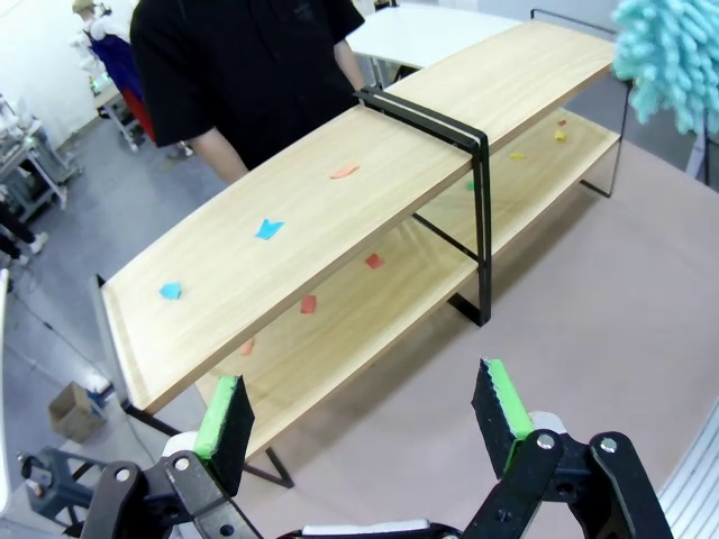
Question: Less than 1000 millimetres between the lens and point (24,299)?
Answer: no

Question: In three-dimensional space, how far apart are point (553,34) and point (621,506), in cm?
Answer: It's about 69.3 centimetres.

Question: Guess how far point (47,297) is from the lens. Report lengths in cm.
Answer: Around 253.8 centimetres.

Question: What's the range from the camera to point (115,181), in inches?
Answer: 130.6 inches from the camera.

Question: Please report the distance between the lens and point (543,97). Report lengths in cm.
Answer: It's roughly 42.2 centimetres from the lens.

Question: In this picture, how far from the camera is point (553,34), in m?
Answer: Maybe 0.529 metres.

